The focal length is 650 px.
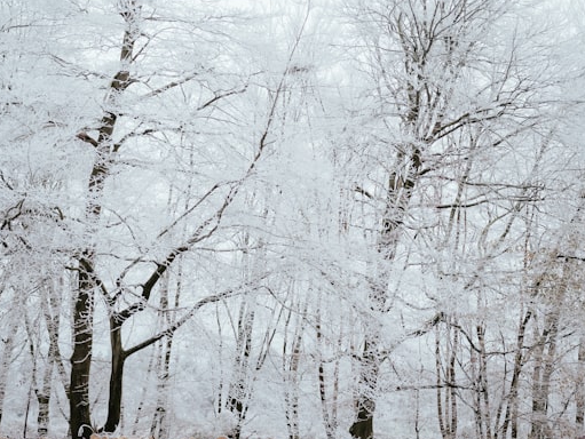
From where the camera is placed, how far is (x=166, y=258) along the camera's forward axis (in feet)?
25.5

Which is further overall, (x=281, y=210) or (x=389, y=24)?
(x=389, y=24)

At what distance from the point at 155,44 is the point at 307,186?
2663 mm

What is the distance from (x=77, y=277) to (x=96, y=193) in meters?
1.55

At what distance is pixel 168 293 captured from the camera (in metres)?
10.1

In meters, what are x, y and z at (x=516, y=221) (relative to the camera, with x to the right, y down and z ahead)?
(4.15, 0.02, 11.97)

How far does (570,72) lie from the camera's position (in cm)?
1023

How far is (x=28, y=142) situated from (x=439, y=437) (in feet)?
39.4

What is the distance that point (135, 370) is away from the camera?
1336 centimetres

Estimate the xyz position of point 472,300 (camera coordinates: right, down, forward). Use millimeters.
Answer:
(2747, 1213, 9985)

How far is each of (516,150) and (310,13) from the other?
13.8ft

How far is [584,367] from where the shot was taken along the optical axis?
447 inches

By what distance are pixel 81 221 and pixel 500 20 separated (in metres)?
7.36

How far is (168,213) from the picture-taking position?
7884 millimetres

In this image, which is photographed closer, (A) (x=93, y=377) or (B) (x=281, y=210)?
(B) (x=281, y=210)

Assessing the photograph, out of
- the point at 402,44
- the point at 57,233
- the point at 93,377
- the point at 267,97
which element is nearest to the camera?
the point at 57,233

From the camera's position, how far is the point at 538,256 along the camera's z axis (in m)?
11.1

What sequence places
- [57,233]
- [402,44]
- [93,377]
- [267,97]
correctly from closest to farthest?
[57,233] → [267,97] → [402,44] → [93,377]

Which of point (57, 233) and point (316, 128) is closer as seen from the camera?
point (57, 233)

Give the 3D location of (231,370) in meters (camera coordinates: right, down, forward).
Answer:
(-0.88, 2.19, 9.74)

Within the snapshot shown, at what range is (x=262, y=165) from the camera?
7.88m

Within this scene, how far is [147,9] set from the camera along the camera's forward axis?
797 cm

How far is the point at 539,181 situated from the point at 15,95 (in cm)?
799
